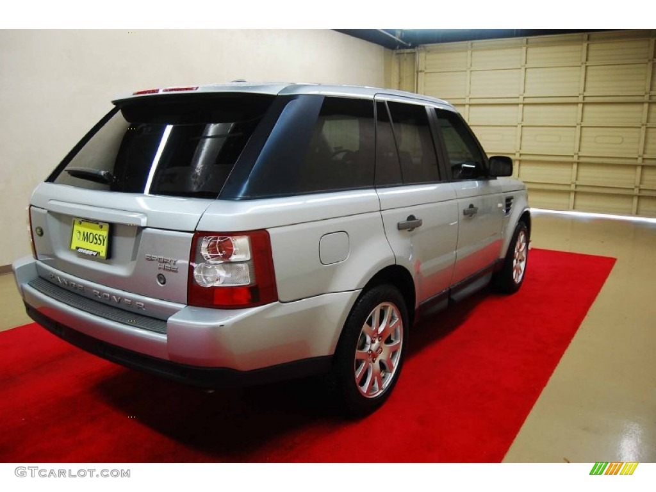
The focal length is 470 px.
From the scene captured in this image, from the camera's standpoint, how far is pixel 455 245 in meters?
2.85

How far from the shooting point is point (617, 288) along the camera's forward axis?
4379 mm

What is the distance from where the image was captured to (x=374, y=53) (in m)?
10.2

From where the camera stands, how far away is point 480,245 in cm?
322

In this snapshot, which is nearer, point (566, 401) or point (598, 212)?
point (566, 401)

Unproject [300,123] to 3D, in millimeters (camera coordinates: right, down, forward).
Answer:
(-110, -493, 1910)

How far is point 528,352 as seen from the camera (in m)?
3.00

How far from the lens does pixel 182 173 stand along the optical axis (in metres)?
1.82

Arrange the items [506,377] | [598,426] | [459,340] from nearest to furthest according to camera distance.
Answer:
[598,426] < [506,377] < [459,340]

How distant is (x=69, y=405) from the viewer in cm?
237

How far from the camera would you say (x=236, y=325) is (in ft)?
5.30

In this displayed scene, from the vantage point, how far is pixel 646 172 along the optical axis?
866cm

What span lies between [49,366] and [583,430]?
2.87 m

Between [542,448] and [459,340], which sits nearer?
[542,448]

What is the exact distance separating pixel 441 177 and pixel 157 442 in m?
2.04

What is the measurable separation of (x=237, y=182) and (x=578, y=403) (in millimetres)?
2034

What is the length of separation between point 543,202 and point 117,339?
31.3 feet

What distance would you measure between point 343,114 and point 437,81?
9225 millimetres

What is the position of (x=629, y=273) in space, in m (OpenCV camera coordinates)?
(3.13, 0.29, 4.91)

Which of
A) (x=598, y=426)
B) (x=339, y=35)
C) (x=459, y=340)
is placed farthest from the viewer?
(x=339, y=35)

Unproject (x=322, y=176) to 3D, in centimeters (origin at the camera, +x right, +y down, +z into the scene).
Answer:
(-2, -29, 199)

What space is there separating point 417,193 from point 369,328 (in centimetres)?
77

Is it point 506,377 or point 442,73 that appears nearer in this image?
point 506,377
